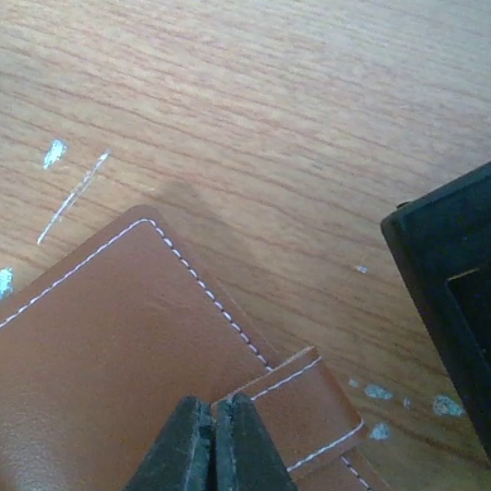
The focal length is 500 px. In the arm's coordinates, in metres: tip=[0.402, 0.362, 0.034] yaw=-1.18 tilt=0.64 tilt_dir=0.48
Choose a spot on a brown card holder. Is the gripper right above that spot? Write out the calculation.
Brown card holder: pixel (35, 418)
Spot straight below the gripper: (224, 399)
Offset right in the image ~ -0.047 m
Offset up in the image ~ -0.006 m
Image right, in the arm's axes = (cos(yaw), sin(yaw)) = (cos(-1.18), sin(-1.18)) = (0.381, -0.925)
Image up, in the arm's axes = (-sin(yaw), cos(yaw)) = (0.925, 0.381)
Move = offset right * image right + offset up * image up = -0.047 * (0.381, -0.925) + (-0.006) * (0.925, 0.381) = (-0.023, 0.041) m
Target = tip + move = (0.402, 0.362) + (-0.023, 0.041) = (0.379, 0.403) m
Length of the move = sqrt((-0.023)**2 + 0.041**2) = 0.047 m
Lined up (within 0.02 m)? 0.047 >= 0.02, so no
